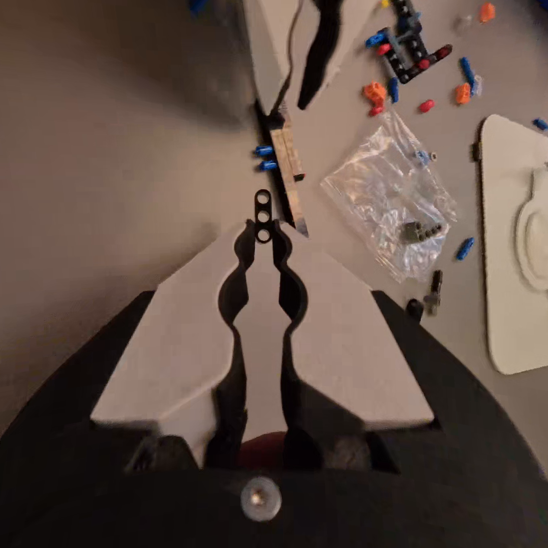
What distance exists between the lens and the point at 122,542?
46mm

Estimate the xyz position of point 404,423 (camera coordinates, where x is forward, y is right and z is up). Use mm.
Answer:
(66, 24, -27)

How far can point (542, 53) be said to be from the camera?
373 mm

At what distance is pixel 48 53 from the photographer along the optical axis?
0.136m

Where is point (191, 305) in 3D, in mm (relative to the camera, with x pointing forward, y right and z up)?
(89, -21, -8)

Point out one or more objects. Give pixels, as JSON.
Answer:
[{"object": "small black three-hole beam", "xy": [262, 215]}]

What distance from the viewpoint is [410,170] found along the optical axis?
9.68 inches

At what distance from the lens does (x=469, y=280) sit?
287 millimetres

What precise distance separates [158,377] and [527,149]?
0.406 metres

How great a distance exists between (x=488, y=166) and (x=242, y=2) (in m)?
0.263

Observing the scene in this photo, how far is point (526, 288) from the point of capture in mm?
327

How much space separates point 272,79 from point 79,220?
10.3cm

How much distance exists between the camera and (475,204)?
29.6cm

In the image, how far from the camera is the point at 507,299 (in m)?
0.310

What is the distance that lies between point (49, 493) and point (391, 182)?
23.5 cm
